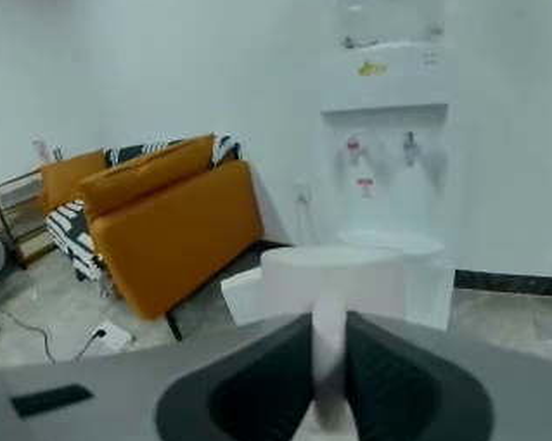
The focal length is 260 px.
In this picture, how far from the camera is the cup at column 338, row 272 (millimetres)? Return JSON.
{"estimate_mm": 120}

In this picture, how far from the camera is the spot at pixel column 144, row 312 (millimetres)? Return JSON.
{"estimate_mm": 891}

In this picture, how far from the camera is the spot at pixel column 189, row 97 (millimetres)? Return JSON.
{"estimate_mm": 1229}

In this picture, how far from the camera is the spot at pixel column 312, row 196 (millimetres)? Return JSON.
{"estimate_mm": 1063}

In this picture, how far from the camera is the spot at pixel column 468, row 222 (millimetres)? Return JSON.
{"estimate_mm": 729}

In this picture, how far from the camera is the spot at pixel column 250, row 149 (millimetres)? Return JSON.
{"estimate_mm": 1146}

